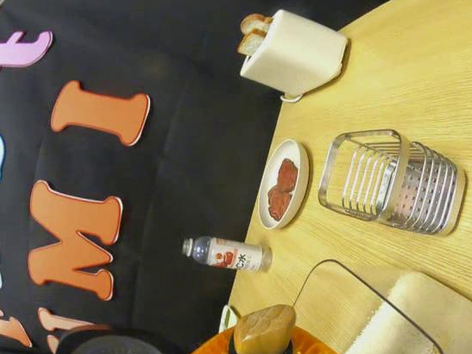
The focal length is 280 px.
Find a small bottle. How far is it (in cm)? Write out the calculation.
Pixel: (227, 254)
Edges: (183, 246), (270, 261)
Apparent size = sqrt((270 - 183)^2 + (261 - 246)^2) = 88 px
Real size: about 18.3 cm
Distance from the camera = focal length * real size / apparent size = 280 * 18.3 / 88 = 58.2 cm
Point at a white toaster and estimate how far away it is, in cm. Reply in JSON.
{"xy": [293, 52], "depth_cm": 38.3}
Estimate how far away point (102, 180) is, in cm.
68.2
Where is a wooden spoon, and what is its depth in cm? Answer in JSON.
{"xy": [264, 333], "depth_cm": 10.6}
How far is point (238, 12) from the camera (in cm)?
66.5
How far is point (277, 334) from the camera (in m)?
0.11
